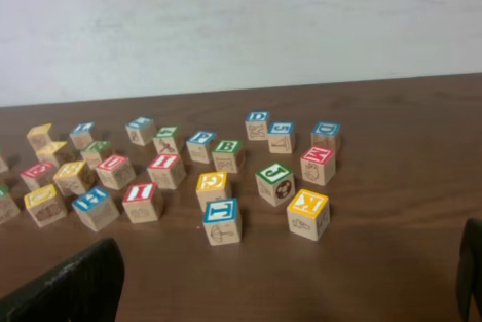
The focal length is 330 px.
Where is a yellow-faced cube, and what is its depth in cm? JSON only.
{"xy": [43, 202], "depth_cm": 35.9}
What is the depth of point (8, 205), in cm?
38.3
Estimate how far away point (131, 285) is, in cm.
29.1
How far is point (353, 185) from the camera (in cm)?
36.7
